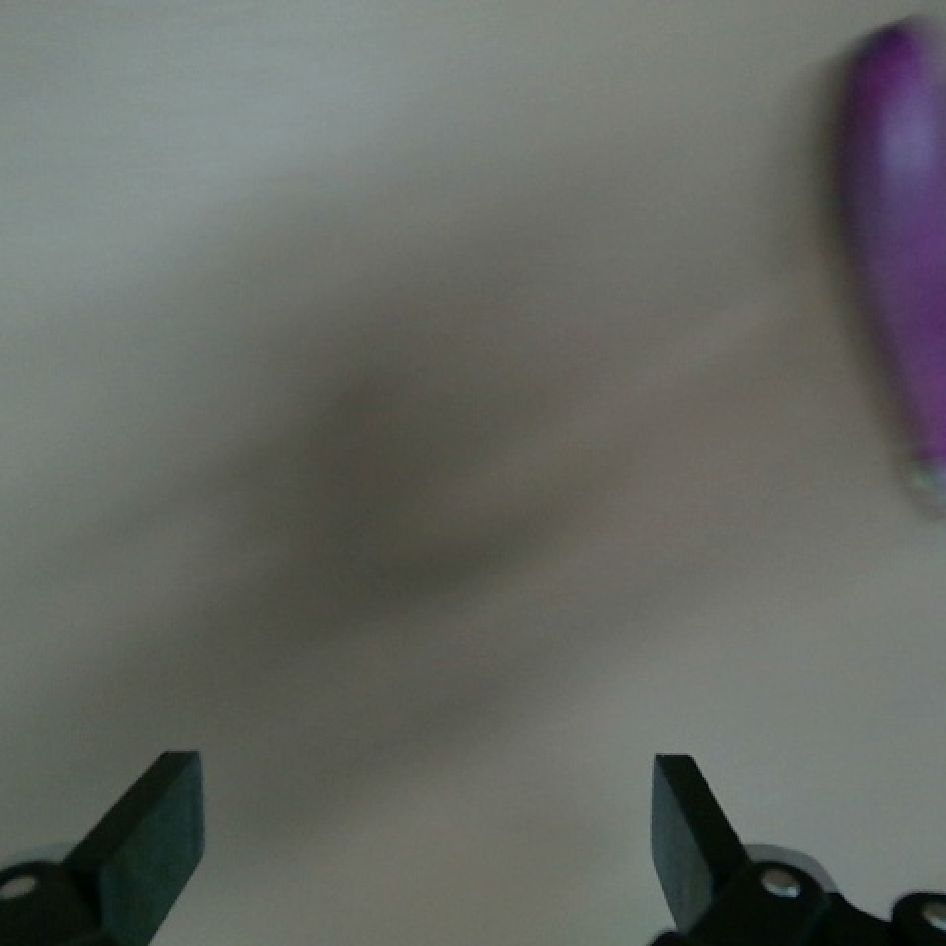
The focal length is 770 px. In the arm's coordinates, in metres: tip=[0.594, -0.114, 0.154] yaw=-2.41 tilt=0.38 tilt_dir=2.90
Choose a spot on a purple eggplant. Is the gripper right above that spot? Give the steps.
Purple eggplant: at (903, 166)
Going straight down, the gripper lands at: (365, 487)
Error right in the picture ≈ 0.202 m
Error up in the picture ≈ 0.116 m
Picture right, in the arm's axes = (cos(yaw), sin(yaw)) = (cos(-2.41), sin(-2.41)) = (-0.744, -0.668)
Picture up, in the arm's axes = (-sin(yaw), cos(yaw)) = (0.668, -0.744)
Move = error right × picture right + error up × picture up = 0.202 × (-0.744, -0.668) + 0.116 × (0.668, -0.744) = (-0.073, -0.221) m
New position = tip + move = (0.594, -0.114) + (-0.073, -0.221) = (0.521, -0.335) m
Length of the move = √((-0.073)² + (-0.221)²) = 0.233 m
Lined up (within 0.02 m)? 0.233 ≥ 0.02, so no
